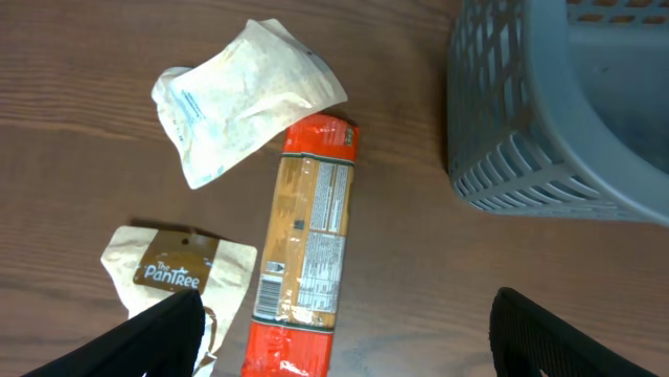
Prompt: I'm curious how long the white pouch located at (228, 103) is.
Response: Best guess, 19.7 cm.

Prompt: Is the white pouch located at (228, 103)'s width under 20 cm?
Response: yes

